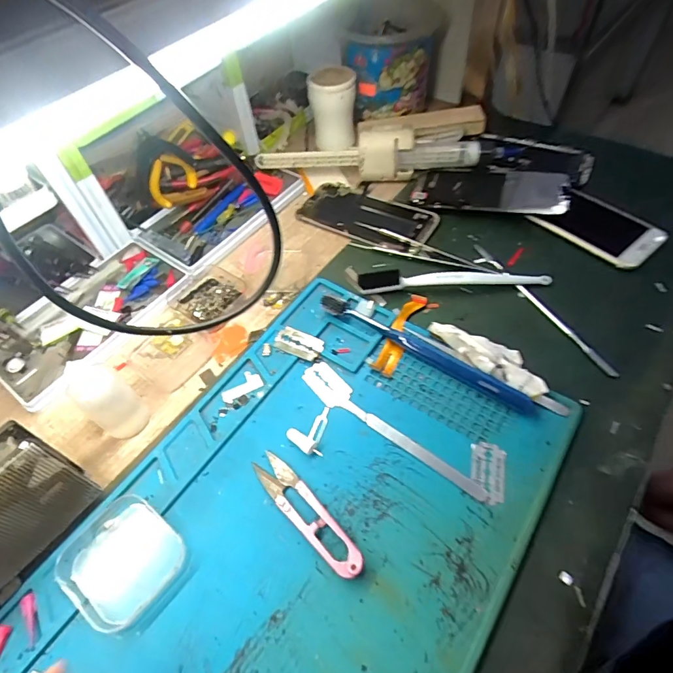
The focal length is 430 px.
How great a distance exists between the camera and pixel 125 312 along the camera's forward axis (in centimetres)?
41.1

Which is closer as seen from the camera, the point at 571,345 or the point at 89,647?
the point at 89,647

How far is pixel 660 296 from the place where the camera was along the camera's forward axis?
0.37 m

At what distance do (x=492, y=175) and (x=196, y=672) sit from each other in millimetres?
497

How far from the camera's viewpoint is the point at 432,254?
1.375ft

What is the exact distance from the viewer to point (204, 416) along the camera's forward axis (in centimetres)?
33.8

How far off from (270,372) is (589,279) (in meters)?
0.30

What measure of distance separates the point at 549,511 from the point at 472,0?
0.50m

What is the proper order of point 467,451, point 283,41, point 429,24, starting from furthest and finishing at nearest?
1. point 283,41
2. point 429,24
3. point 467,451

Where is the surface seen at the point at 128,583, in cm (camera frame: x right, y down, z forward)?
(-13.2, 15.6, 27.3)

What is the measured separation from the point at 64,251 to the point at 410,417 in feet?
1.26

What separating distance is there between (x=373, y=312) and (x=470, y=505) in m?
0.17

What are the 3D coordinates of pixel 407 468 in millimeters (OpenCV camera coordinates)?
(50, 93, 304)

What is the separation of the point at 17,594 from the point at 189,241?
1.064 ft

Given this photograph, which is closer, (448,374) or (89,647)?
(89,647)

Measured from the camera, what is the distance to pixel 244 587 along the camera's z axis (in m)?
0.27

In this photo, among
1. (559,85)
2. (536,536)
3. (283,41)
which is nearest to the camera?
(536,536)

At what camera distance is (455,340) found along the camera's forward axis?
13.52 inches

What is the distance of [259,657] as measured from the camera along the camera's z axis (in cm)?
24.7

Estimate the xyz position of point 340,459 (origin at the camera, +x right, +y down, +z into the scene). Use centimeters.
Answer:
(0.3, 8.9, 31.2)

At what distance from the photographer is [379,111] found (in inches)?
20.91

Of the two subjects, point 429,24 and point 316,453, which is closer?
point 316,453

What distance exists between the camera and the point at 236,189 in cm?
50.0
